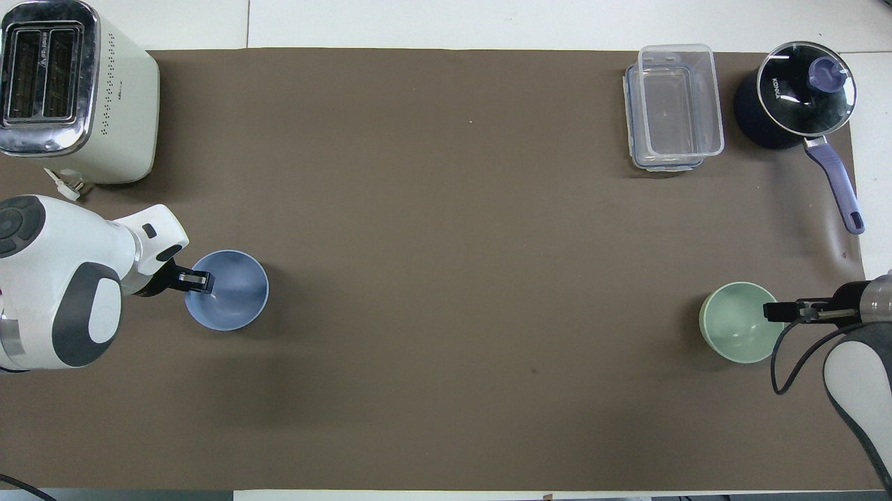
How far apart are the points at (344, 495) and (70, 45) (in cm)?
83.8
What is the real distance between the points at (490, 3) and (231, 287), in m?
0.716
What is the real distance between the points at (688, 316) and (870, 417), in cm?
40.8
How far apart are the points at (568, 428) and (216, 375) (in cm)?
61.6
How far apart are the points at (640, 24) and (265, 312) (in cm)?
87.8
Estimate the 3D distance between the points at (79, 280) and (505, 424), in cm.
64.3
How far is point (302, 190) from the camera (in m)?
0.874
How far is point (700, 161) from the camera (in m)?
0.872
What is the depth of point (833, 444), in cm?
81.5
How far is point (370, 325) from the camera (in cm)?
84.7
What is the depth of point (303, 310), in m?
0.847
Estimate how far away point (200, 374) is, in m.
0.830
